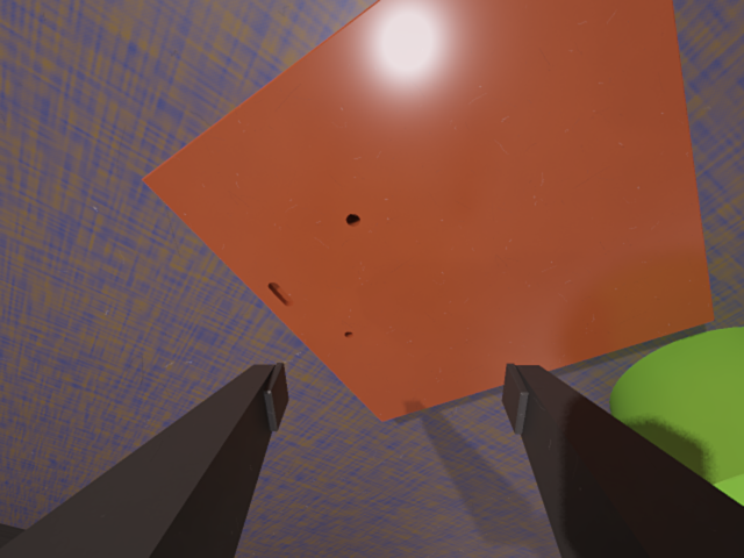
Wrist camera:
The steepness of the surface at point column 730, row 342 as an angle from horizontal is 77 degrees.
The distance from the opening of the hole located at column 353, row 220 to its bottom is 1 centimeter.
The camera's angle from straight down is 37 degrees.
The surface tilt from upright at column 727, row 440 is 13 degrees.
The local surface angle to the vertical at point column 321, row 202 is 90 degrees.
